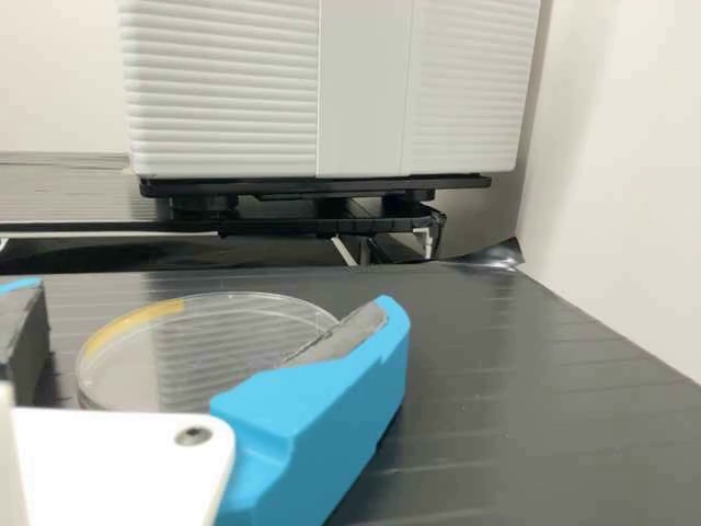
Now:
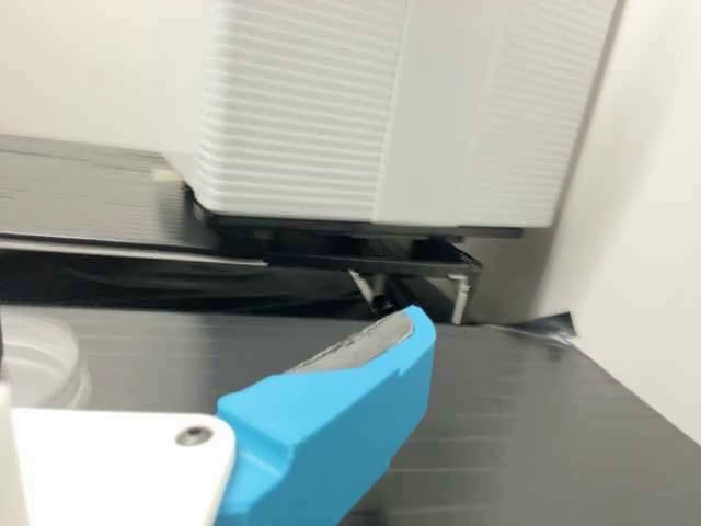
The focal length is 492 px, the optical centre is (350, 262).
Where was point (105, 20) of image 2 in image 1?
out of view
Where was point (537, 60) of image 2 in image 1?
out of view
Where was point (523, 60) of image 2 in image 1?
out of view
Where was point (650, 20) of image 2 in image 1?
out of view
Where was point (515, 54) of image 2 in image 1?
out of view
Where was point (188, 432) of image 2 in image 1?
on the gripper
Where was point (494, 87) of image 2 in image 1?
out of view
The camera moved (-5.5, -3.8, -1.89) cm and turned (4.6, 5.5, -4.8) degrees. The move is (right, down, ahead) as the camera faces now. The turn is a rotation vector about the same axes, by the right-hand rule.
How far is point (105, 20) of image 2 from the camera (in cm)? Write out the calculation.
Match in image 1: out of view, so can't triangulate
Estimated depth ≈ 89.3 cm
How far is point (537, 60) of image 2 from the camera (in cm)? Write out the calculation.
Match in image 1: out of view, so can't triangulate
Estimated depth ≈ 37.6 cm
